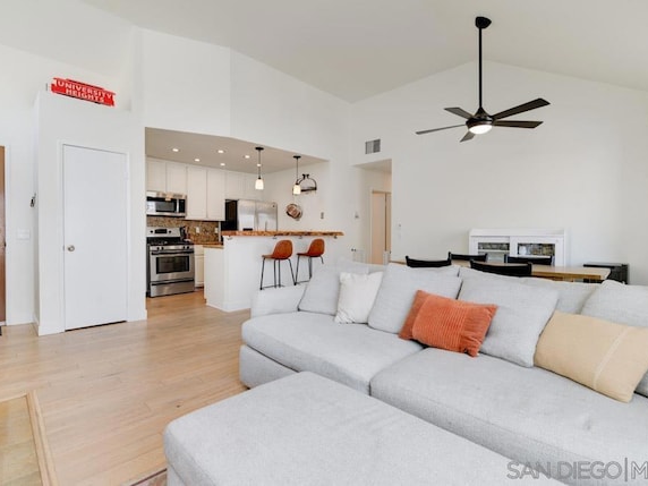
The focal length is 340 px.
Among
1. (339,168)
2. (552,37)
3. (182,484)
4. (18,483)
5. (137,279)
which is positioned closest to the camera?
(182,484)

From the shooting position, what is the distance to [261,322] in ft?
7.77

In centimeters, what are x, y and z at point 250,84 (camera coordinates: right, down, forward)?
(-107, -232, 492)

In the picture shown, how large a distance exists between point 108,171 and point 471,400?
424 cm

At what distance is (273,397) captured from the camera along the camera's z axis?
1.34m

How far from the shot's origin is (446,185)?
17.6ft

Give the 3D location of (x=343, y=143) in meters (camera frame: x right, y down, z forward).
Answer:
(0.38, -1.92, 6.52)

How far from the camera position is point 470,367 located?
1.62 m

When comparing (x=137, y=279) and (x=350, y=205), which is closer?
(x=137, y=279)

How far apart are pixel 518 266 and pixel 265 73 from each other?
439 cm

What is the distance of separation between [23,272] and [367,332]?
14.1ft

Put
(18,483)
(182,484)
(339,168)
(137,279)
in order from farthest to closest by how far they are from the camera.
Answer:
1. (339,168)
2. (137,279)
3. (18,483)
4. (182,484)

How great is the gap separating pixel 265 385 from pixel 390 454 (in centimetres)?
65

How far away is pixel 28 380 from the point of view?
8.07 feet

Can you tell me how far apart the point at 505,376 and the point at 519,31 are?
371 centimetres

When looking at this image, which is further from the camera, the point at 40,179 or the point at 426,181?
the point at 426,181

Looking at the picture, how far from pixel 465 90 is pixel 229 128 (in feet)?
11.6

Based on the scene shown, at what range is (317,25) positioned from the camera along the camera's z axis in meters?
3.99

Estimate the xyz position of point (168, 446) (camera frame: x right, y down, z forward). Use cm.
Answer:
(-54, 70, 116)

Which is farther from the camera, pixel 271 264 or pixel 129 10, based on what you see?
pixel 271 264

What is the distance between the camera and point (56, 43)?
13.1ft

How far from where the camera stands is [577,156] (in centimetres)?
428

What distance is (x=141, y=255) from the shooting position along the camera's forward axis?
13.5 ft
